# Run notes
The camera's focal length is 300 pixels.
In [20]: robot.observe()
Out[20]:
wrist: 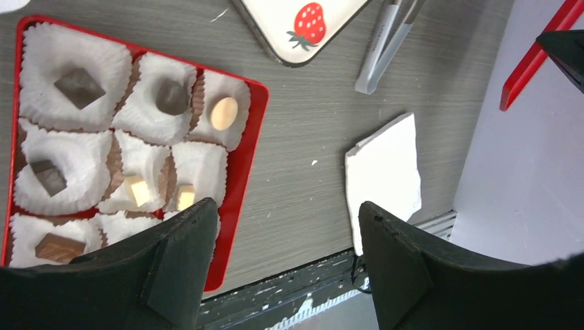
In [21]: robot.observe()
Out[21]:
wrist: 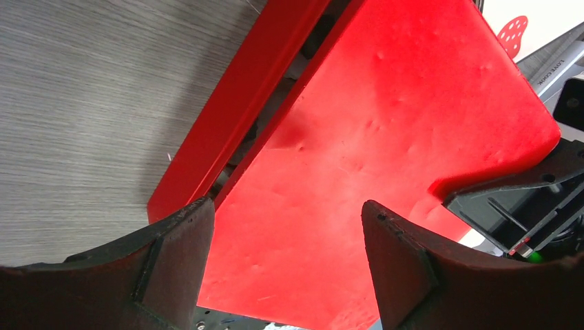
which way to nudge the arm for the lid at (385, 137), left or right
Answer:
right
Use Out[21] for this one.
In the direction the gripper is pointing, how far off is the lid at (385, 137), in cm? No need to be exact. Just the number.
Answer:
5
